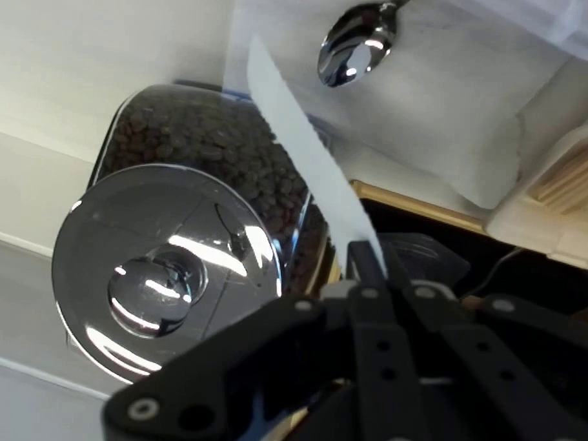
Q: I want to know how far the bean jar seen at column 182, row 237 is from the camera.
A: approx. 25.0 cm
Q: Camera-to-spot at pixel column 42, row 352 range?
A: approx. 42.3 cm
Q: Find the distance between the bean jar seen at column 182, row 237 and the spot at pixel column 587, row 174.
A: approx. 24.4 cm
